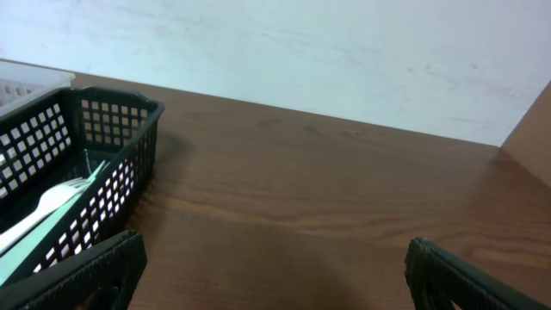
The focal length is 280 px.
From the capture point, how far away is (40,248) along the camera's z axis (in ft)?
0.564

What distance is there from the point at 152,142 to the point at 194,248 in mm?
144

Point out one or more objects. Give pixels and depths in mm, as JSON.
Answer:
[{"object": "black basket", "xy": [112, 129], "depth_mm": 360}, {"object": "fork", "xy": [52, 202], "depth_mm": 276}]

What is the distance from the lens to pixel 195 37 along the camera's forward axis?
1.797 feet

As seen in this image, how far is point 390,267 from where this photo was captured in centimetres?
30.2

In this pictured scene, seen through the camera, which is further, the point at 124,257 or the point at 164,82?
the point at 164,82

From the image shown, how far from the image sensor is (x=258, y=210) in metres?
0.341

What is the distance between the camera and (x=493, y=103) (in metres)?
0.595

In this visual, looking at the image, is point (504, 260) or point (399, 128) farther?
point (399, 128)

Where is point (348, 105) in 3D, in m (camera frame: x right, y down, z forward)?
(0.164, -0.105, 0.609)

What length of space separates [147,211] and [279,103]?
38.2 cm

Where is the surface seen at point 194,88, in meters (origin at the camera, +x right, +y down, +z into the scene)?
(-0.170, -0.141, 0.601)

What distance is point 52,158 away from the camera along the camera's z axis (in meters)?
0.325

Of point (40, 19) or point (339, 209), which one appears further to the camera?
point (40, 19)

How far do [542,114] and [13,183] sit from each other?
2.882 feet

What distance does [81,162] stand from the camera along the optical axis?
1.156ft

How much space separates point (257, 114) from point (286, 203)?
0.254 m

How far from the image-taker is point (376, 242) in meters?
0.329
